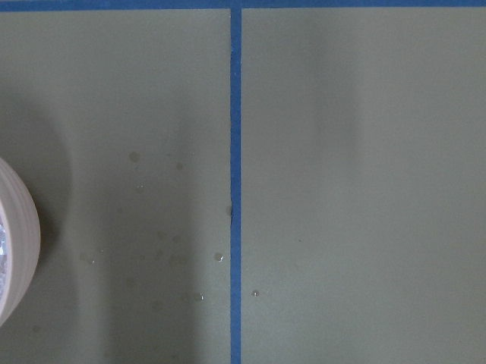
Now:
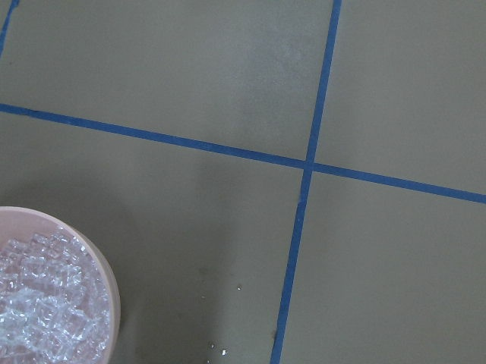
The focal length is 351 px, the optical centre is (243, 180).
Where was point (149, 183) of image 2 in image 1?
[46, 65]
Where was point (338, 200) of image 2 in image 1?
[279, 40]
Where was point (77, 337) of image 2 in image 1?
out of view
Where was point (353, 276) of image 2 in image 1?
[310, 128]
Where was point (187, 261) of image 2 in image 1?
[114, 148]
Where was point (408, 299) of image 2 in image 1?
[379, 142]
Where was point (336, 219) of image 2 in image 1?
[280, 64]
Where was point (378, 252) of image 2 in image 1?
[337, 93]
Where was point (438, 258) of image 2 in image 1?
[410, 87]
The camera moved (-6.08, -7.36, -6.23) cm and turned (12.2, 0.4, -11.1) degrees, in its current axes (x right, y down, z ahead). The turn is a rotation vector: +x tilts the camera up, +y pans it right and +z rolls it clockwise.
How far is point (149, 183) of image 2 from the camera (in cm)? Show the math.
Match in image 1: (46, 65)
Lens distortion: small
Corrected for the turn = (46, 65) rotated by (-12.2, -0.4, 11.1) degrees = (71, 109)
Shift in x = 71 − 149 = -78 px
Pixels from centre = 71 − 243 = -172 px
Depth = (focal length × move right − pixels from centre × move ahead) / shift = (351 × (-6.08) − (-172) × (-6.23)) / (-78) = (-2134.08 − 1071.56) / (-78) = -3205.64 / (-78) = 41.1 cm
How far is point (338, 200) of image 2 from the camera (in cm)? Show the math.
Match in image 1: (279, 40)
Lens distortion: small
Corrected for the turn = (279, 40) rotated by (-12.2, -0.4, 11.1) degrees = (292, 129)
Shift in y = 129 − 200 = -71 px
Pixels from centre = 129 − 180 = -51 px
Depth = (focal length × move down − pixels from centre × move ahead) / shift = (351 × (-7.36) − (-51) × (-6.23)) / (-71) = (-2583.36 − 317.73) / (-71) = -2901.09 / (-71) = 40.9 cm
